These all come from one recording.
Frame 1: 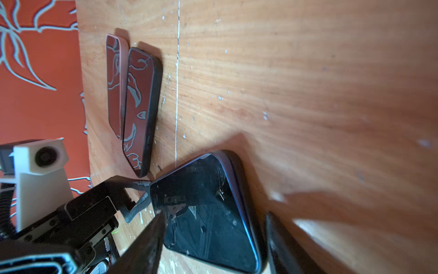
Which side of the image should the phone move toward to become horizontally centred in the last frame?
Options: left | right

right

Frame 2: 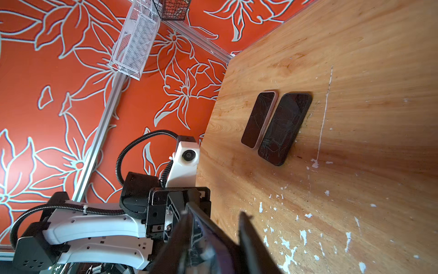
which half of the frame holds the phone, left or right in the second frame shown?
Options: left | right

right

